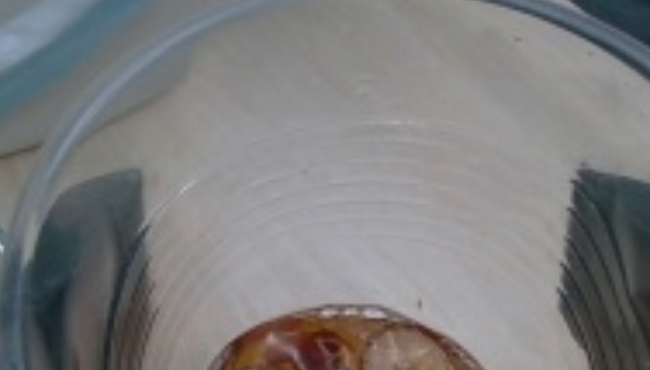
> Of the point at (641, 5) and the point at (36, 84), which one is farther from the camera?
That's the point at (641, 5).
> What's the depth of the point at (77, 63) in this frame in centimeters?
29.2 cm from the camera.
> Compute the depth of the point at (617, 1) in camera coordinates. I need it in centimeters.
Somewhere near 168.5 cm.
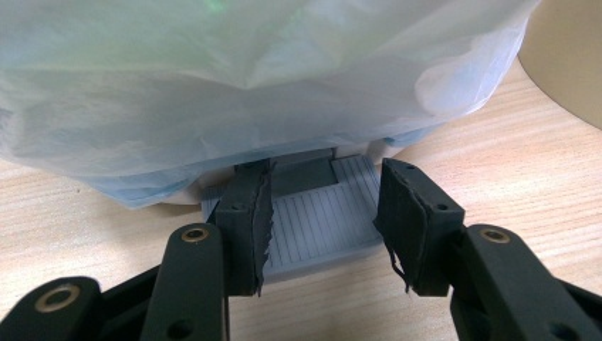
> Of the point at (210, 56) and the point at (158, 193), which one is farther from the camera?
That's the point at (158, 193).
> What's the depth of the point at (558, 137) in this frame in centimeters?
15.1 cm from the camera.
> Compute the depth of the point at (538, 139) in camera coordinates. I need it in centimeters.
Somewhere near 14.9 cm.
